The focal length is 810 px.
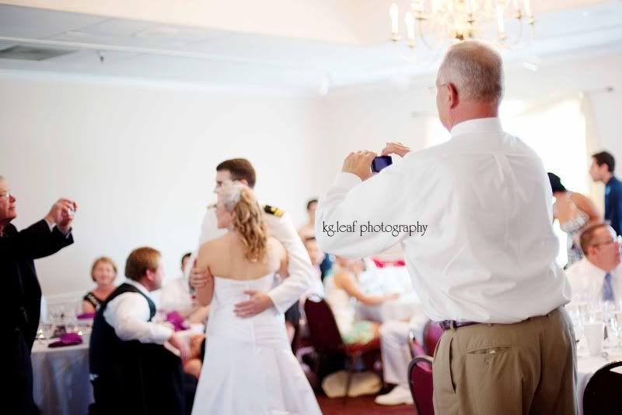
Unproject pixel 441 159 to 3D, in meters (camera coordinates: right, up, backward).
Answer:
(0.34, 0.13, -2.12)

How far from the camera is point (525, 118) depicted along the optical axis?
8.99 m

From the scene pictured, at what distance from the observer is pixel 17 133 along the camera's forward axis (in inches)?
253

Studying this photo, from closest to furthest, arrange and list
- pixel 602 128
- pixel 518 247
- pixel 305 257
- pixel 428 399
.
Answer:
pixel 518 247
pixel 428 399
pixel 305 257
pixel 602 128

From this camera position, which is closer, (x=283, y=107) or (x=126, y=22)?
(x=126, y=22)

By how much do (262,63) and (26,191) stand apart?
2.62 metres

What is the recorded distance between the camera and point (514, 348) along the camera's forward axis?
2.11m

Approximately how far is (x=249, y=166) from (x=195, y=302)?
2551mm

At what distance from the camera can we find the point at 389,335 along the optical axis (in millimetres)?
6363

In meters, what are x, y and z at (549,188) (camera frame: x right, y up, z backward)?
(0.67, 0.05, -2.30)

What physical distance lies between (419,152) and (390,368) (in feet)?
14.4

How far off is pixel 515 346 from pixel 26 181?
511cm

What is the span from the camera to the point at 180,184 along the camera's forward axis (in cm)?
842

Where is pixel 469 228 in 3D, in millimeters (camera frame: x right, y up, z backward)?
(411, -54, -2104)

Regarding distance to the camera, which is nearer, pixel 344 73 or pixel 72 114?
pixel 72 114

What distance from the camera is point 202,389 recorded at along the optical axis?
3.88 metres

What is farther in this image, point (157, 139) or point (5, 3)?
point (157, 139)

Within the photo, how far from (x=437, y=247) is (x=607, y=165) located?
6.22 meters

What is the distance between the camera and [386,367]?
6293mm

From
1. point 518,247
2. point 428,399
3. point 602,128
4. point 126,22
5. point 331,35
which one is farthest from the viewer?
point 602,128

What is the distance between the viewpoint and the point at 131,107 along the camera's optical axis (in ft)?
26.2

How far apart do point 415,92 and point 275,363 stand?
608 cm

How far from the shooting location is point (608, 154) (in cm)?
782
